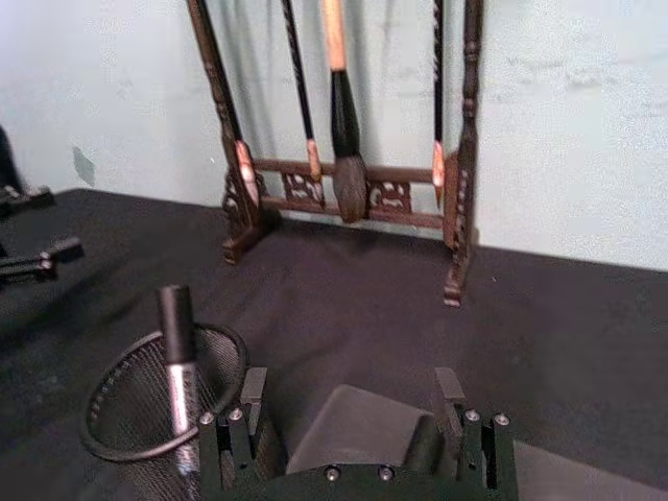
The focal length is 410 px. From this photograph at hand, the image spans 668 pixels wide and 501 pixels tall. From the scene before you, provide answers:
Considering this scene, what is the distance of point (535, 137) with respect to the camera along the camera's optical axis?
0.35 meters

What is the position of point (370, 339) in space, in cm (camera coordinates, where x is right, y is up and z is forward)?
(3.2, -7.5, 34.7)

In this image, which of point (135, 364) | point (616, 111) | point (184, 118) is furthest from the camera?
point (184, 118)

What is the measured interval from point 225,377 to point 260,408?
0.375ft

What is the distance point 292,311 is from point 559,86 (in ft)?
0.97

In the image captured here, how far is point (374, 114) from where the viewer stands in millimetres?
409

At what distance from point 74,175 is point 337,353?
69.5cm

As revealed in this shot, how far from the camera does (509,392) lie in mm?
284

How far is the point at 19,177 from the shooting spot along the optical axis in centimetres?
89.0

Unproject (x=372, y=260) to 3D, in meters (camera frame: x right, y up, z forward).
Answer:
(0.043, -0.010, 0.440)

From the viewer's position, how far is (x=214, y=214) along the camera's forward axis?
1.933 feet

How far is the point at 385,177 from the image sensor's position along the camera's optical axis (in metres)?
0.38

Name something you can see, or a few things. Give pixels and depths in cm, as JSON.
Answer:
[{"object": "cup", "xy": [117, 409], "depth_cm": 22.9}]

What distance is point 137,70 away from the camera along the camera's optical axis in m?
0.54

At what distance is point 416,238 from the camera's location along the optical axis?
46.0 cm

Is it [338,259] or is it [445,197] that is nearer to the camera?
[445,197]

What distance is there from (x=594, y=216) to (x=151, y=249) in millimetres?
497

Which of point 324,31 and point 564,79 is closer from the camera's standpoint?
point 564,79
